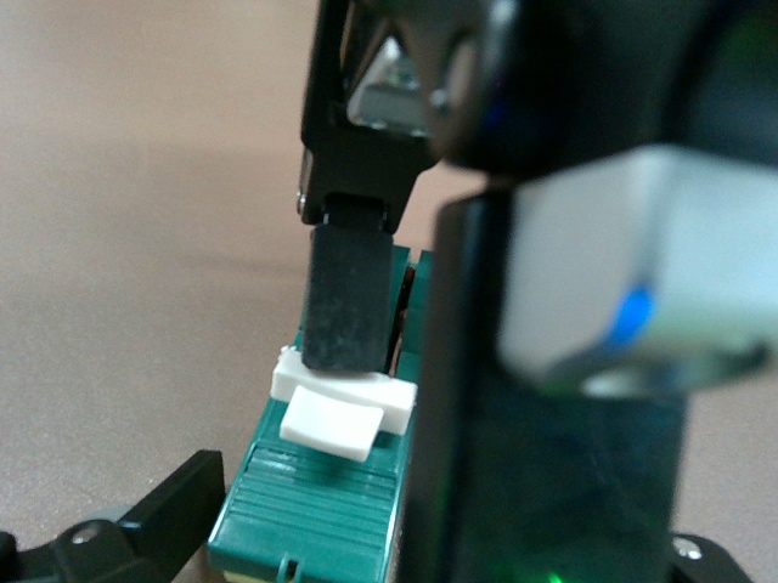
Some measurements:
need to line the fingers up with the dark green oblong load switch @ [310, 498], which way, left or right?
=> Left.
